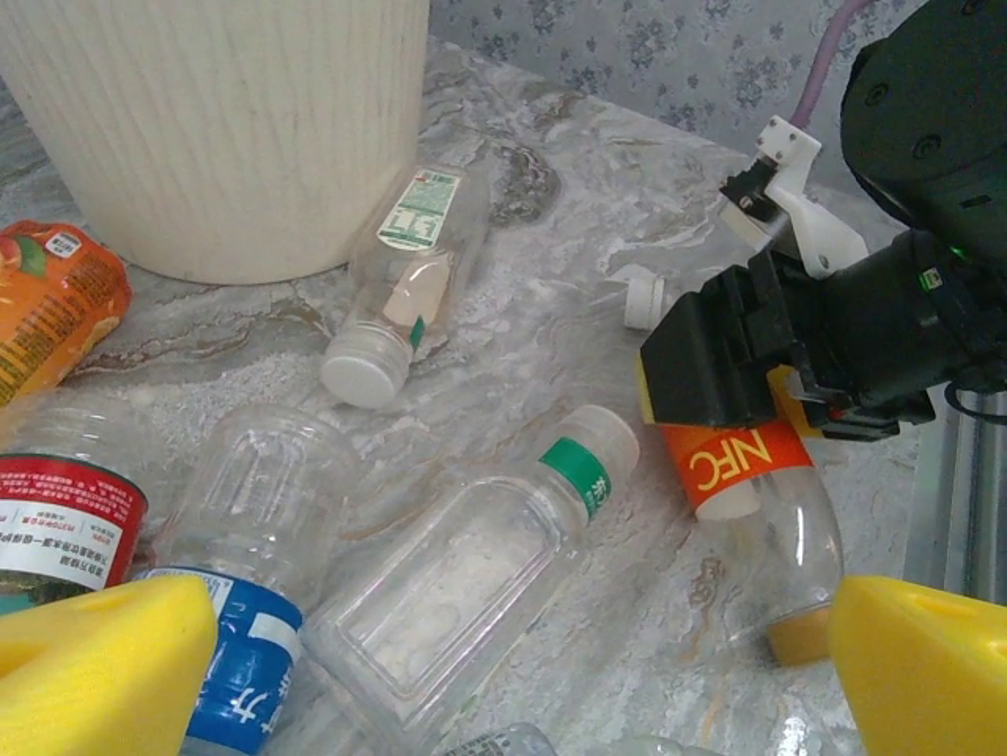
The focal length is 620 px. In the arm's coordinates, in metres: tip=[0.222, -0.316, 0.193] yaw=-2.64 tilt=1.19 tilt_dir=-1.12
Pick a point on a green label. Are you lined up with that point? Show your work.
Green label: pixel (568, 457)
Where the gripper would land if lowered straight down: below the picture
Error right in the picture ≈ 0.036 m
Error up in the picture ≈ 0.117 m
Picture right, in the arm's axes = (cos(yaw), sin(yaw)) = (cos(-2.64), sin(-2.64)) = (-0.877, -0.481)
Picture up, in the arm's axes = (-sin(yaw), cos(yaw)) = (0.481, -0.877)
Move = error right × picture right + error up × picture up = 0.036 × (-0.877, -0.481) + 0.117 × (0.481, -0.877) = (0.025, -0.120) m
New position = tip + move = (0.222, -0.316) + (0.025, -0.120) = (0.247, -0.436) m
Distance to move = √(0.025² + (-0.120)²) = 0.123 m
Lined up (within 0.02 m)? 0.123 ≥ 0.02, so no
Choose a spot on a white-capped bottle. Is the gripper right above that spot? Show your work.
White-capped bottle: pixel (420, 629)
Where the gripper would land if lowered straight down: below the picture
Error right in the picture ≈ -0.020 m
Error up in the picture ≈ 0.039 m
Picture right, in the arm's axes = (cos(yaw), sin(yaw)) = (cos(-2.64), sin(-2.64)) = (-0.877, -0.481)
Picture up, in the arm's axes = (-sin(yaw), cos(yaw)) = (0.481, -0.877)
Move = error right × picture right + error up × picture up = -0.020 × (-0.877, -0.481) + 0.039 × (0.481, -0.877) = (0.036, -0.025) m
New position = tip + move = (0.222, -0.316) + (0.036, -0.025) = (0.258, -0.341) m
Distance to move = √(0.036² + (-0.025)²) = 0.044 m
Lined up (within 0.02 m)? 0.044 ≥ 0.02, so no
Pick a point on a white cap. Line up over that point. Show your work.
White cap: pixel (365, 366)
Where the gripper would land if lowered straight down: below the picture
Error right in the picture ≈ -0.058 m
Error up in the picture ≈ 0.164 m
Picture right, in the arm's axes = (cos(yaw), sin(yaw)) = (cos(-2.64), sin(-2.64)) = (-0.877, -0.481)
Picture up, in the arm's axes = (-sin(yaw), cos(yaw)) = (0.481, -0.877)
Move = error right × picture right + error up × picture up = -0.058 × (-0.877, -0.481) + 0.164 × (0.481, -0.877) = (0.130, -0.116) m
New position = tip + move = (0.222, -0.316) + (0.130, -0.116) = (0.352, -0.432) m
Distance to move = √(0.130² + (-0.116)²) = 0.174 m
Lined up already (within 0.02 m)? 0.174 ≥ 0.02, so no
